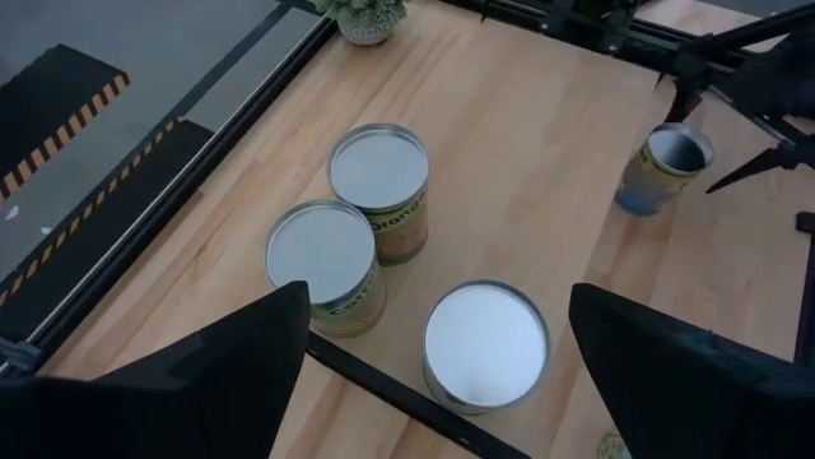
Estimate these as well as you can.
Input: Can you tell whether the lid at pixel 485,343 is broader than 0.12 metres? (yes/no)
Output: no
